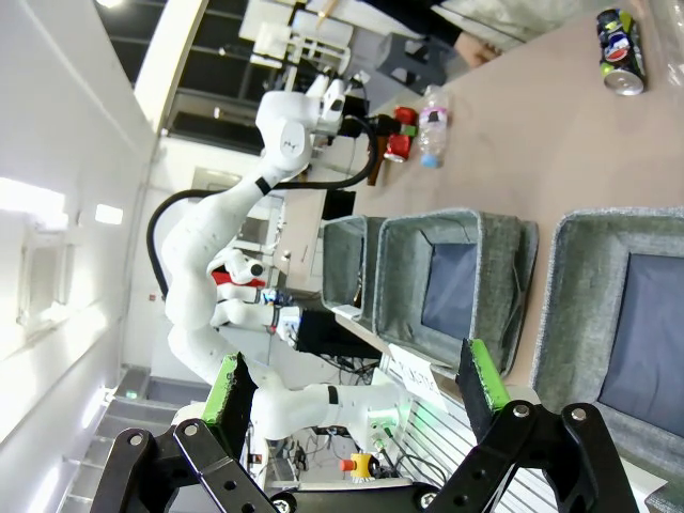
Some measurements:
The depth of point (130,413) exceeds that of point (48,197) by 1.78 m.
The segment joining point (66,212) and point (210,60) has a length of 3.06 m.
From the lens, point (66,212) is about 2.65 m away.
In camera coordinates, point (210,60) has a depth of 4.56 m.
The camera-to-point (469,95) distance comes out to 0.60 m.
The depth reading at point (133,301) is 4.70 m.
